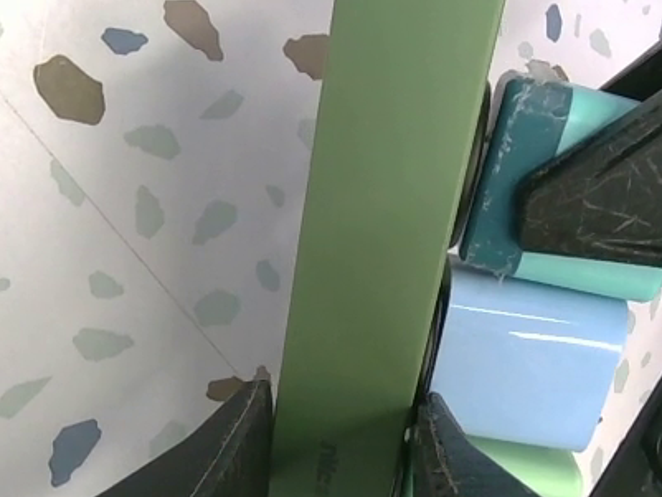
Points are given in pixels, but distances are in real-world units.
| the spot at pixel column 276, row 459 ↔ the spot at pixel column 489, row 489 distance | 2.5 inches |
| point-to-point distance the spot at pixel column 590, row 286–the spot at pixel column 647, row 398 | 11.0 inches |
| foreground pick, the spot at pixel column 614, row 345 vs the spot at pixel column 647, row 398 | The spot at pixel column 614, row 345 |
